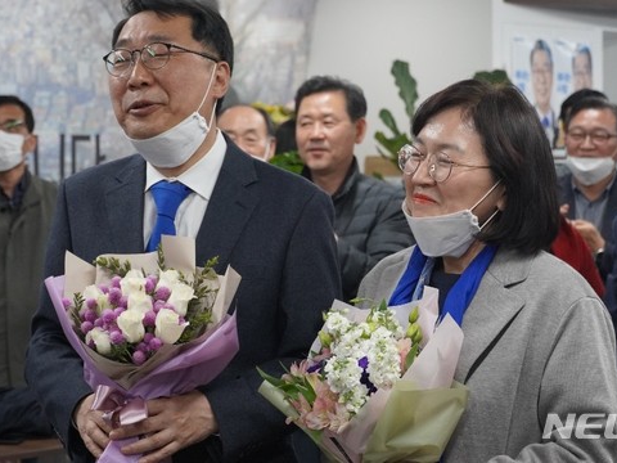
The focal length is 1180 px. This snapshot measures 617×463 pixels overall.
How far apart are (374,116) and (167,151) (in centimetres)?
495

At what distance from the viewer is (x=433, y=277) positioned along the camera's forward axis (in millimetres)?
2239

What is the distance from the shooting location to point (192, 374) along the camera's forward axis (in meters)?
2.10

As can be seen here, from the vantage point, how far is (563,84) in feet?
25.7

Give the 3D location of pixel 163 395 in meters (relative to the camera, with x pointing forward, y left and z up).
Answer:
(2.12, 0.26, -0.29)

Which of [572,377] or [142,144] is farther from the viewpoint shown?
[142,144]

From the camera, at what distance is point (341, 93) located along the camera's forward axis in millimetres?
4546

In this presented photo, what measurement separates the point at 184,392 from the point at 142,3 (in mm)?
799

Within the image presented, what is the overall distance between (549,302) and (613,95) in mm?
7133

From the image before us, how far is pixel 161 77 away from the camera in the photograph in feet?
7.70

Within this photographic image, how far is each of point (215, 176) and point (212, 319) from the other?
0.48m

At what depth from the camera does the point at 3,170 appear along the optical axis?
200 inches

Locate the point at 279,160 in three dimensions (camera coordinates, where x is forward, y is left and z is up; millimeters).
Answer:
(4838, 118, 291)

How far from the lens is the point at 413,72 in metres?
7.38

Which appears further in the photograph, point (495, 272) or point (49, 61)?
point (49, 61)

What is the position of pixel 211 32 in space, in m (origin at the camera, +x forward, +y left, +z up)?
(2.43, 0.20, 0.41)

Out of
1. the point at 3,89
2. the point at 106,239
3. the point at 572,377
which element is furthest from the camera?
the point at 3,89

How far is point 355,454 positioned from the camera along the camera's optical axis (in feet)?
6.42

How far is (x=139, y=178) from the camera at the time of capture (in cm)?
241

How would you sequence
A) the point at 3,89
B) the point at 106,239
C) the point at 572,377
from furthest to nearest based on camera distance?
the point at 3,89
the point at 106,239
the point at 572,377

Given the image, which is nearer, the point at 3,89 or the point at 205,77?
the point at 205,77

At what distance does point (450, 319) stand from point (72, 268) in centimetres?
68

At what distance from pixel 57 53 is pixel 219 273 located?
3752 mm
